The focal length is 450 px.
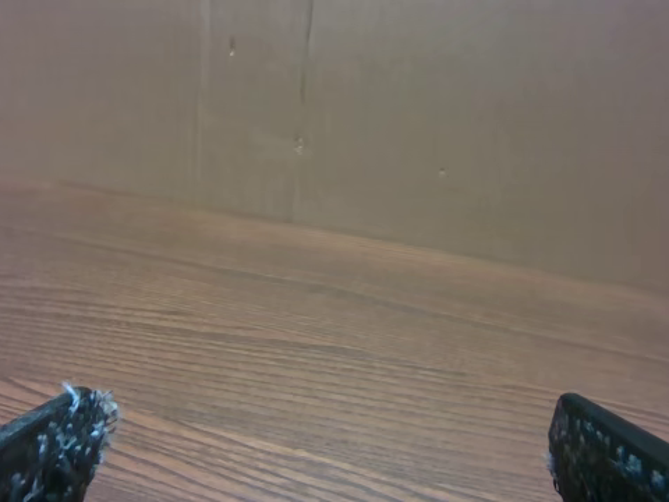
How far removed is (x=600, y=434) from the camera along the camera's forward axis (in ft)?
0.255

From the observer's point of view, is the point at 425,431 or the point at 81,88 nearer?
the point at 425,431

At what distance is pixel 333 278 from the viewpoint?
52.8cm

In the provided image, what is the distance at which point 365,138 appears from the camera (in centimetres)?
59.4

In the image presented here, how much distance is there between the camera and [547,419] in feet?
1.191

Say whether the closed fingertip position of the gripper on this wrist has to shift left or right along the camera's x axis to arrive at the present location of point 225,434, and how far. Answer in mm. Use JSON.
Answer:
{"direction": "left", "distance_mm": 75}

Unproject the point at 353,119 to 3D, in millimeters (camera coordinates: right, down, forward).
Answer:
(25, -172, 587)

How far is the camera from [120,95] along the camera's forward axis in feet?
2.088

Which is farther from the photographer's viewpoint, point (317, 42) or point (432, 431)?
point (317, 42)

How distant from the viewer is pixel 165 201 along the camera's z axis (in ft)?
2.235

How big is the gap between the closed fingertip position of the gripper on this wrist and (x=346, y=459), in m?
0.237

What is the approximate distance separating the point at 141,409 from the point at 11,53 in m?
0.606

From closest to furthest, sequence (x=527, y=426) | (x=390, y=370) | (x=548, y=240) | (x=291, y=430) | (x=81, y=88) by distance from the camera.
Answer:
1. (x=291, y=430)
2. (x=527, y=426)
3. (x=390, y=370)
4. (x=548, y=240)
5. (x=81, y=88)

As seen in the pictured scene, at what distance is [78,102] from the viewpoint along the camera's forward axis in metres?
0.652

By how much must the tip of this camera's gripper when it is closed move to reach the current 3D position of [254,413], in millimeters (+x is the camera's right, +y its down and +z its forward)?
(-59, 85, 239)

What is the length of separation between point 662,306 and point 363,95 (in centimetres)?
46.0

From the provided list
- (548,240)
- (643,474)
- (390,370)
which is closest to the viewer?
(643,474)

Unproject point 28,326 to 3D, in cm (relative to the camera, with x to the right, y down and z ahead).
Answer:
(-26.6, 6.6, 38.9)

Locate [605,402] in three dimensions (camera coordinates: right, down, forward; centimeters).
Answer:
(23.5, 13.1, 38.9)

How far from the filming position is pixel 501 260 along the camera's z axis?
2.046 ft

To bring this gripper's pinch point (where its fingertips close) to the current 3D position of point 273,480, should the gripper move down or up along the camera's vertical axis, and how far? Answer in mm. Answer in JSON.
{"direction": "down", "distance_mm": 111}

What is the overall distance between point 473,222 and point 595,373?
0.817 feet

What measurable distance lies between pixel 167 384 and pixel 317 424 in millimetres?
120

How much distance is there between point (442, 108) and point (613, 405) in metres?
0.371

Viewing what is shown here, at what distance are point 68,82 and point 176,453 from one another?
583mm

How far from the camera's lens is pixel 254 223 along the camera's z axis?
0.644m

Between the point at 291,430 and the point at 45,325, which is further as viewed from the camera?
the point at 45,325
